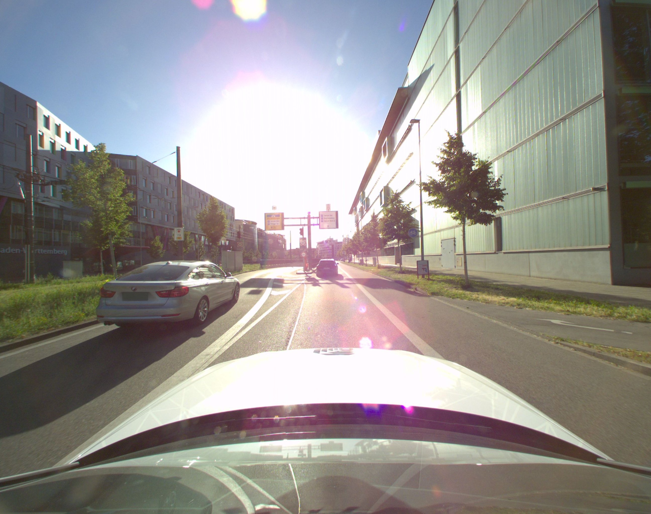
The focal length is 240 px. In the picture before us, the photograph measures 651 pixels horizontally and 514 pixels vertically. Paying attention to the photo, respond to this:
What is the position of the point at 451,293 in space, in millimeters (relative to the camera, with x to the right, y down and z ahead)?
(4795, 1473, 9623)

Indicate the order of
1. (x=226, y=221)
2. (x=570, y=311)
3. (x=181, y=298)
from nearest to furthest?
(x=181, y=298) → (x=570, y=311) → (x=226, y=221)

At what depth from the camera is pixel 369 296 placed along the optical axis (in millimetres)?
9627

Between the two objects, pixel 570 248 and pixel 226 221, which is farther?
pixel 226 221

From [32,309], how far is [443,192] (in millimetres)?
12594

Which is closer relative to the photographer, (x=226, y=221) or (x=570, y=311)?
(x=570, y=311)

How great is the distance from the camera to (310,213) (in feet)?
106

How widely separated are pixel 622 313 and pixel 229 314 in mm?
9461

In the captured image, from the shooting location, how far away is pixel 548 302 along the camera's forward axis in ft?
23.5

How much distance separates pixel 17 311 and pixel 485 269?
2146 centimetres

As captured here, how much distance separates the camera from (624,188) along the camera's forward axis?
9.63 m

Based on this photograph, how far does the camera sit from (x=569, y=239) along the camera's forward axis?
11.2 metres

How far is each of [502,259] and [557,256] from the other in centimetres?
366

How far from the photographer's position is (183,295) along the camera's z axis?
16.2 feet

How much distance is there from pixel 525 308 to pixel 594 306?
150 centimetres

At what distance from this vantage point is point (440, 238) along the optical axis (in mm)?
23842

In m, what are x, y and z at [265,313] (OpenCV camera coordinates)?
(-1.78, 1.59, 6.75)

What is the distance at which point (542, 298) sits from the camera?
767 cm

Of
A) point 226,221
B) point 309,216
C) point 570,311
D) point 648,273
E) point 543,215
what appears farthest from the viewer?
point 309,216

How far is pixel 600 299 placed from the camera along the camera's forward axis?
6720 mm

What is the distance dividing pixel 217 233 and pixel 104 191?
32.8ft

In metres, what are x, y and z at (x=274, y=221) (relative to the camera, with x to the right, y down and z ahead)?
(-7.26, -4.42, 31.84)
